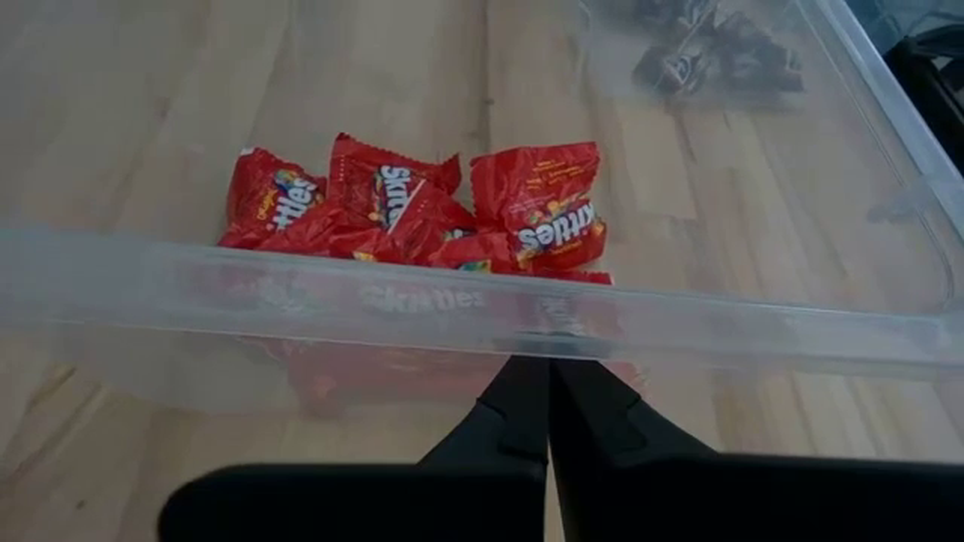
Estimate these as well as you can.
Does a 40 mm opening suffice to grasp the shiny red candy packet at (530,179) across its width? Answer yes or no. -> No.
